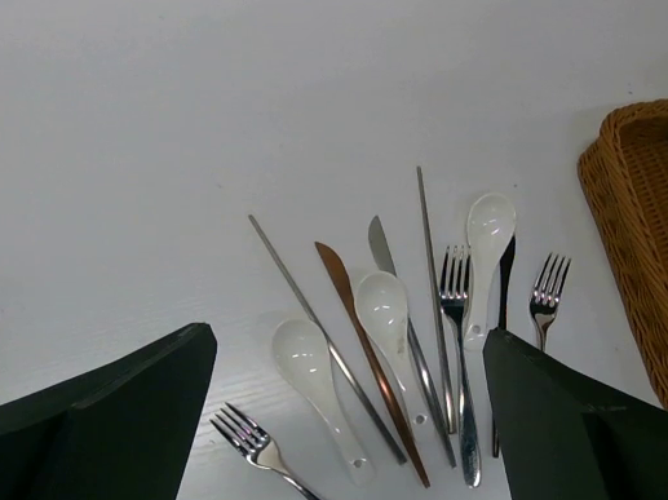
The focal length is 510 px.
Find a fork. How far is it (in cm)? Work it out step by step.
Pixel: (456, 262)
Edge pixels: (453, 247), (465, 482)
Apparent size = √((465 - 453)² + (482 - 247)²) = 235 px
Actual size ≈ 19.2 cm
Distance = focal length · actual size / apparent size = 510 · 19.2 / 235 = 41.7 cm
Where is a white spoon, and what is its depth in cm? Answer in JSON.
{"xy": [301, 346], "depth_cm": 39.1}
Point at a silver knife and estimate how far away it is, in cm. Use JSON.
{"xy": [379, 243], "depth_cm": 43.4}
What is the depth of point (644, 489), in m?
0.07
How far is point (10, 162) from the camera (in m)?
0.40
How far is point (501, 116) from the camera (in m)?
0.49
